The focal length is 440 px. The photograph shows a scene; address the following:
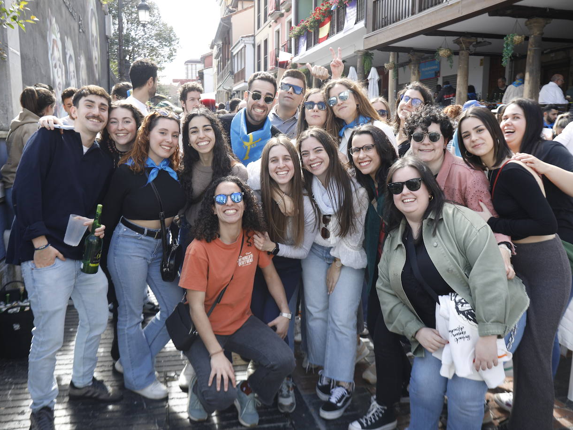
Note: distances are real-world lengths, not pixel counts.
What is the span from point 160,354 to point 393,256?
7.67 ft

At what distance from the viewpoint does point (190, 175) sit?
3.23m

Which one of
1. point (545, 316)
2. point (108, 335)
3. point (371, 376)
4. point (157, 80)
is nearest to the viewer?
point (545, 316)

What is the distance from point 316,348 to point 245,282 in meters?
0.82

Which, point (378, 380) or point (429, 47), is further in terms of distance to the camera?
point (429, 47)

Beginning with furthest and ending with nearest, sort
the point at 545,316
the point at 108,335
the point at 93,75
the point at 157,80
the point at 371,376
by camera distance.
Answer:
the point at 93,75
the point at 157,80
the point at 108,335
the point at 371,376
the point at 545,316

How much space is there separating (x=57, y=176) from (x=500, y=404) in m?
3.34

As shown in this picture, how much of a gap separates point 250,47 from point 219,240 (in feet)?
98.4

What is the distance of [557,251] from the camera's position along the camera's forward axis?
8.56ft

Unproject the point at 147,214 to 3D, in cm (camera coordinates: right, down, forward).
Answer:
(-93, 0, 295)

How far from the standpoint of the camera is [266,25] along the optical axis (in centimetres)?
2656

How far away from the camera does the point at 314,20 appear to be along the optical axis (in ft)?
52.5

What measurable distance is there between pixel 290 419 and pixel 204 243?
1327mm

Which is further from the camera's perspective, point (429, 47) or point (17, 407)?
point (429, 47)

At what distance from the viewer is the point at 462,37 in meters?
10.4

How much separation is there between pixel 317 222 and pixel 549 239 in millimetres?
1436

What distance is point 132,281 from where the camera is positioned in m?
3.00

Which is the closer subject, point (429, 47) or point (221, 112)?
point (221, 112)

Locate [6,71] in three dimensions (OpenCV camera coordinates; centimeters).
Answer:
(-287, -147, 449)

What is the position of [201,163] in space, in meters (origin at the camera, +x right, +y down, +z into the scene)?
(-0.64, -0.39, 3.30)

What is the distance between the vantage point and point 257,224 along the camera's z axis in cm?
302

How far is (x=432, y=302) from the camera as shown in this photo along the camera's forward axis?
101 inches

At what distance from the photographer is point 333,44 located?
15365 millimetres
